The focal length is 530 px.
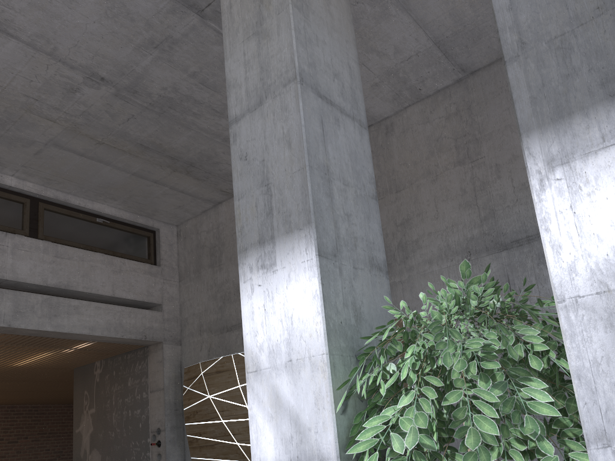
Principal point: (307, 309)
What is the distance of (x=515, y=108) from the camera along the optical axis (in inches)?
58.3

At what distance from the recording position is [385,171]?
19.2 ft

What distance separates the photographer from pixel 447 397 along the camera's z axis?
4.66 feet

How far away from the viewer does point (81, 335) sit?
668 cm

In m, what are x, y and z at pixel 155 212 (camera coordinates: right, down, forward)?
(-2.22, -1.43, 7.69)

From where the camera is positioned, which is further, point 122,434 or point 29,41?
point 122,434

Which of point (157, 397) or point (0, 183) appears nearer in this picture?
point (0, 183)

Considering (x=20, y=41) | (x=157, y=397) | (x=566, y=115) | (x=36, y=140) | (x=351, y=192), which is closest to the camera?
(x=566, y=115)

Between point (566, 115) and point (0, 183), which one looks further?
point (0, 183)

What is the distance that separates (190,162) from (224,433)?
133 inches

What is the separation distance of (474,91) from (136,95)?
3.37 m

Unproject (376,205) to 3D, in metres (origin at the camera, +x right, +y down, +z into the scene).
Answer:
(0.31, -0.46, 2.32)

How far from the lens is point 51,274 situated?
21.3ft

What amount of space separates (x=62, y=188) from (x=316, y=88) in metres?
5.66

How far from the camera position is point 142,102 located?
17.4 ft

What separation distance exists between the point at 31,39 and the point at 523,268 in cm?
466

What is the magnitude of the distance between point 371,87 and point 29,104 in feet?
11.1

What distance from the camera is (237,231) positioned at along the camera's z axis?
217 cm

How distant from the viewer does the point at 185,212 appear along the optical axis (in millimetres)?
7807

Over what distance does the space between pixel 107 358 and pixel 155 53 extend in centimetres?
519

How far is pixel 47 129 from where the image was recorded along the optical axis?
18.3ft

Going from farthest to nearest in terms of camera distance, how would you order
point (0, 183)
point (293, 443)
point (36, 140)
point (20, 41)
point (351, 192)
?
1. point (0, 183)
2. point (36, 140)
3. point (20, 41)
4. point (351, 192)
5. point (293, 443)

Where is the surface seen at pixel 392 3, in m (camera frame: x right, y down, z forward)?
(0.70, -2.54, 4.37)
